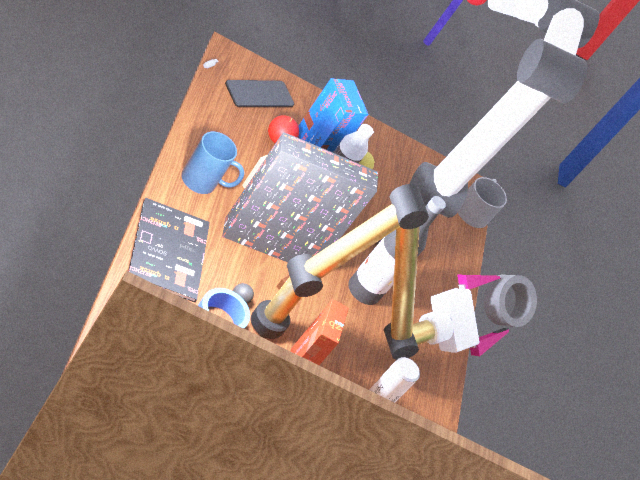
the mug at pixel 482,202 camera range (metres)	2.9
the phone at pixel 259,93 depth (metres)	2.9
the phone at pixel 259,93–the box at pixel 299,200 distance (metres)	0.5
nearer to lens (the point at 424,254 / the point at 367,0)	point at 424,254
